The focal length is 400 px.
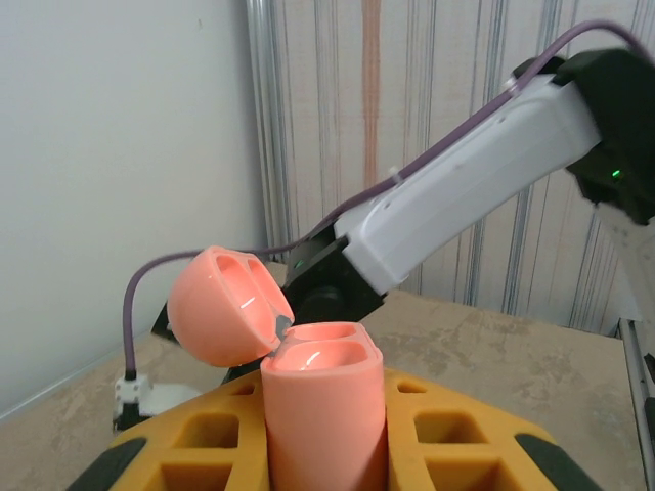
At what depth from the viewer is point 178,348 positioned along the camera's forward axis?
65.7cm

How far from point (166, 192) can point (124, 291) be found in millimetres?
206

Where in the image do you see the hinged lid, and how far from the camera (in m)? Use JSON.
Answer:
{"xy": [220, 304], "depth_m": 0.063}

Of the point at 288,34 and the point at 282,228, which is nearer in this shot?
the point at 288,34

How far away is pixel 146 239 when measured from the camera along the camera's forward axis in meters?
0.774

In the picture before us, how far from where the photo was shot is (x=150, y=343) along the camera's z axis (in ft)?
2.208

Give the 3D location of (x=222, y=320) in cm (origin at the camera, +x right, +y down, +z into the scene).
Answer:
(-1.6, 1.2, 6.3)

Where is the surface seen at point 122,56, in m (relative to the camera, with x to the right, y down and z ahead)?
(-0.340, -0.315, 0.668)

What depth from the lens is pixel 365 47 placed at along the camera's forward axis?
76.4 cm

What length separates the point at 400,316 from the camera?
0.722 meters

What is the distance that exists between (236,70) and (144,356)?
2.080ft

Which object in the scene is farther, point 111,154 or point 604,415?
point 111,154

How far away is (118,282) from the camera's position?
739mm

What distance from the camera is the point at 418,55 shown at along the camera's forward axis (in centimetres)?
72.2

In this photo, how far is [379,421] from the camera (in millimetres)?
64

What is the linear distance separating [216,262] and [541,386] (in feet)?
1.974

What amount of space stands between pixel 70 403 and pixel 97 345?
7.50 inches

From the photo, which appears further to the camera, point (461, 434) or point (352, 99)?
point (352, 99)
